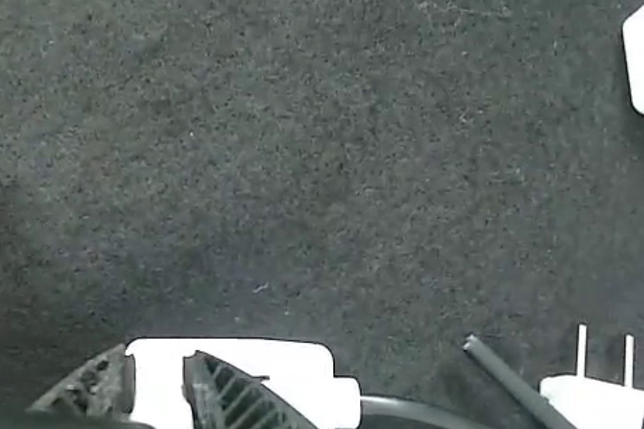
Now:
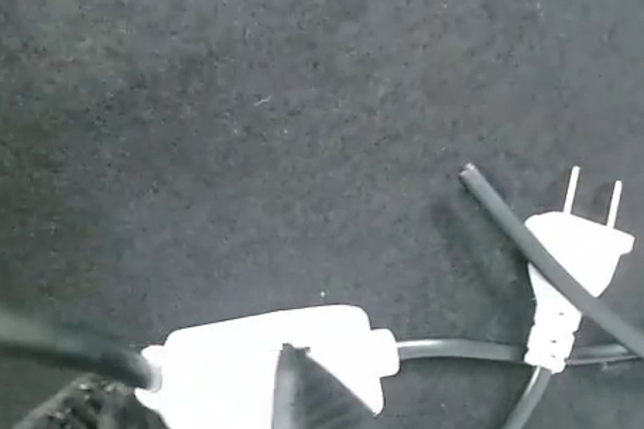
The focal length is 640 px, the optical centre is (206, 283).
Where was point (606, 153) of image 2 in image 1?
[610, 303]
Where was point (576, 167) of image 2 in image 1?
[583, 326]
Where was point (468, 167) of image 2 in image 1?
[471, 338]
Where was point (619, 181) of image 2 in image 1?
[629, 335]
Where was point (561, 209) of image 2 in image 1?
[574, 372]
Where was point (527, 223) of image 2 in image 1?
[541, 387]
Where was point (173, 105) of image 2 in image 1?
[174, 299]
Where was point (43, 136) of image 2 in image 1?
[50, 341]
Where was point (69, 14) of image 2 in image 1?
[71, 225]
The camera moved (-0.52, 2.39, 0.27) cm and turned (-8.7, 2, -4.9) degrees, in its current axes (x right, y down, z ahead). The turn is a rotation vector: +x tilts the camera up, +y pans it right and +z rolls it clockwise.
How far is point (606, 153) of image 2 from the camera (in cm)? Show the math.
Match in image 1: (610, 303)
Lens distortion: small
With the camera's turn undone = (610, 303) rotated by (8.7, -2, 4.9) degrees = (581, 239)
Disparity in y = 239 − 153 = 86 px
Pixels from centre = 239 − 283 = -44 px
Depth = (focal length × move down − pixels from centre × move ahead) ÷ disparity = (640 × 2.39 − (-44) × 0.27) ÷ 86 = (1529.6 − (-11.88)) ÷ 86 = 1541.48 ÷ 86 = 17.9 cm
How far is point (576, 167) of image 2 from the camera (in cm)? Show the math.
Match in image 1: (583, 326)
Lens distortion: small
With the camera's turn undone = (583, 326) rotated by (8.7, -2, 4.9) degrees = (552, 259)
Disparity in y = 259 − 167 = 92 px
Pixels from centre = 259 − 283 = -24 px
Depth = (focal length × move down − pixels from centre × move ahead) ÷ disparity = (640 × 2.39 − (-24) × 0.27) ÷ 92 = (1529.6 − (-6.48)) ÷ 92 = 1536.08 ÷ 92 = 16.7 cm
